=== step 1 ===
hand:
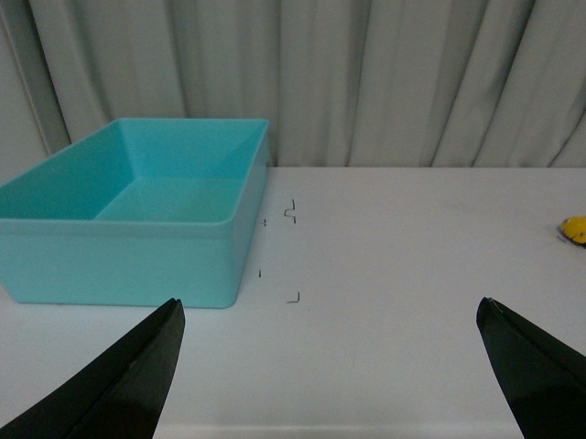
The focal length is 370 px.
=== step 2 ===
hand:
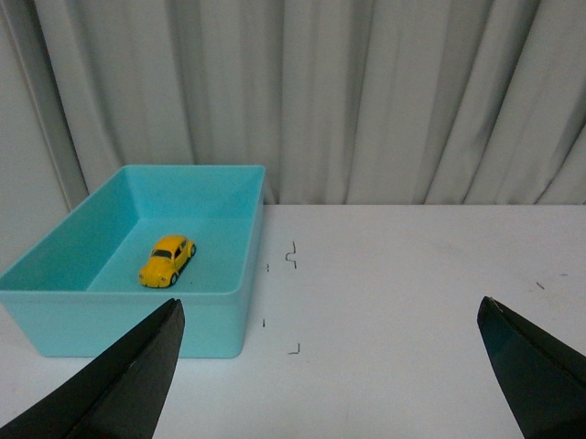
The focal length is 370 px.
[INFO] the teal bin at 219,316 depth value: 34.3 centimetres.
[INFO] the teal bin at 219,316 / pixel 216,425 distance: 10.0 centimetres.
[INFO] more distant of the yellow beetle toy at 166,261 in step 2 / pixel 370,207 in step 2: Pixel 370,207 in step 2.
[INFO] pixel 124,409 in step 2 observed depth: 7.2 centimetres.
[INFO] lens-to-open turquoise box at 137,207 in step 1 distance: 54.2 centimetres.
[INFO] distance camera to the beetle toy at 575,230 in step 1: 47.4 centimetres.
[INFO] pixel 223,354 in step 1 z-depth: 32.9 centimetres.
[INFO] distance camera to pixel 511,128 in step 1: 59.2 centimetres.
